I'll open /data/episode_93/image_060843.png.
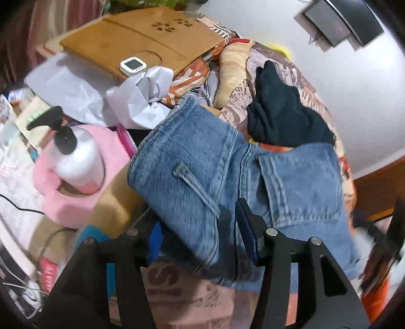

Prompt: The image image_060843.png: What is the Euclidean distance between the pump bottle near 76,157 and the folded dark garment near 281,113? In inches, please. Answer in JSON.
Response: {"value_in": 15.7}

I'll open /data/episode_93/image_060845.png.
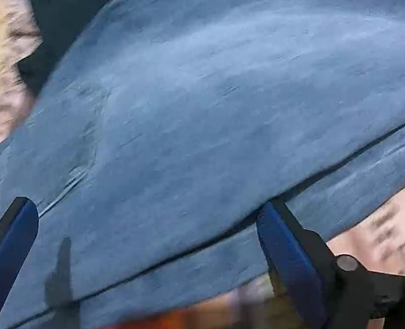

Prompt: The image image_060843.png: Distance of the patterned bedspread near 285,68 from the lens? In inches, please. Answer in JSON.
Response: {"value_in": 20.4}

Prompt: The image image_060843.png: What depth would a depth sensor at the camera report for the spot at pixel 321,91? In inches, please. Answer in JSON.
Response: {"value_in": 43.8}

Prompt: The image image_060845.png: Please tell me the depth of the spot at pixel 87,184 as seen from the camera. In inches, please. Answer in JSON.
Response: {"value_in": 6.1}

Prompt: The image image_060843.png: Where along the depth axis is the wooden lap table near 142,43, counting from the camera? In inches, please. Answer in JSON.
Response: {"value_in": 10.4}

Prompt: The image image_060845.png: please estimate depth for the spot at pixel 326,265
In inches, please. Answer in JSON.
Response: {"value_in": 3.1}

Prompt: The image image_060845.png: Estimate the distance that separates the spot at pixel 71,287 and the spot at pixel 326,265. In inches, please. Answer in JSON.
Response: {"value_in": 4.4}

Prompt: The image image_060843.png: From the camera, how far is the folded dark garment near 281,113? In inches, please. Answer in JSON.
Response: {"value_in": 12.9}

